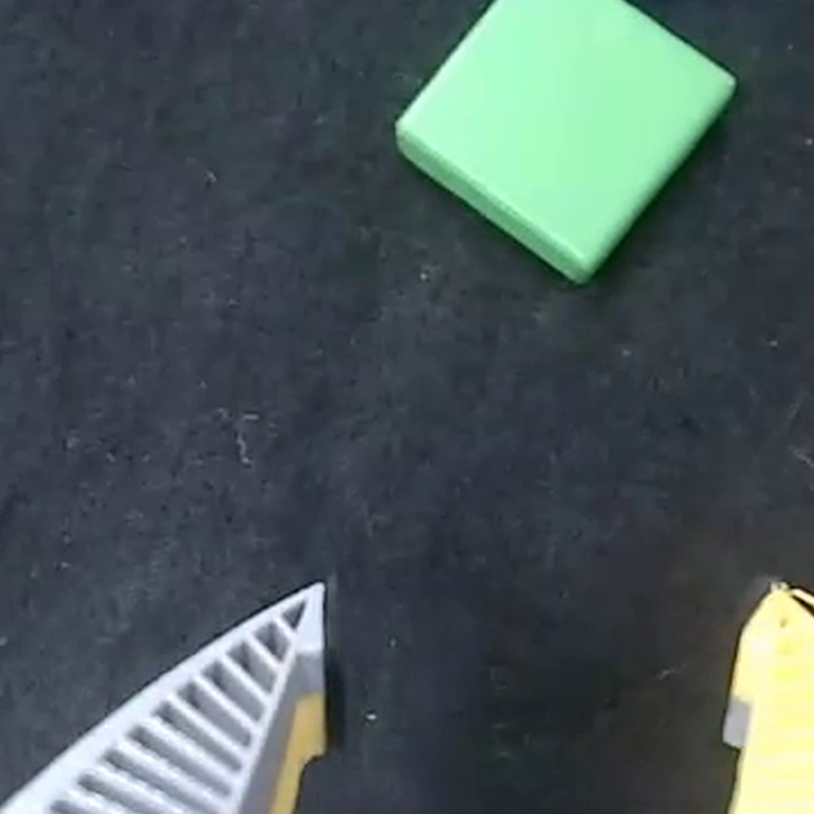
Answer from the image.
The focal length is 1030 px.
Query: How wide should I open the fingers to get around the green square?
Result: 3.6 cm
